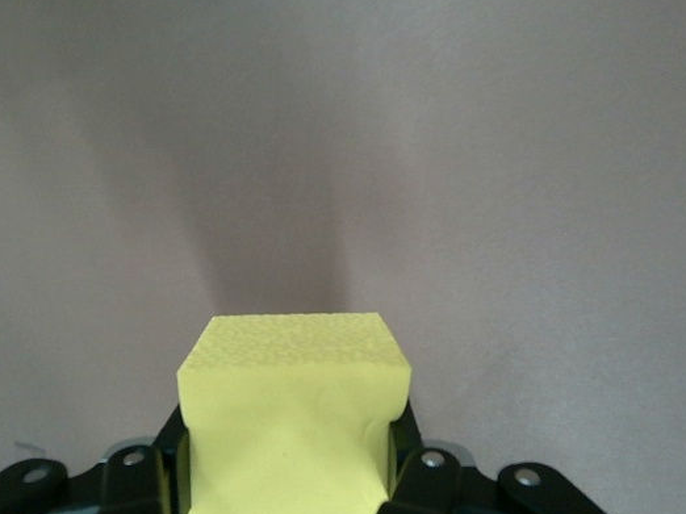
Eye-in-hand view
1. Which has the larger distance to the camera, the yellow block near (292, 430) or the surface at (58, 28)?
The surface at (58, 28)
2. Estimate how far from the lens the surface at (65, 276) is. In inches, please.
About 10.7 inches
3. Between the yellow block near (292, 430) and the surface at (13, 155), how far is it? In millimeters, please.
About 231 millimeters
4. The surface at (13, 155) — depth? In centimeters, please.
About 26.4 centimeters
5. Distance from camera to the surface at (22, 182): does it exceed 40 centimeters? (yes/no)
No
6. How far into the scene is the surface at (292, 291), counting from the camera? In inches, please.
About 10.1 inches
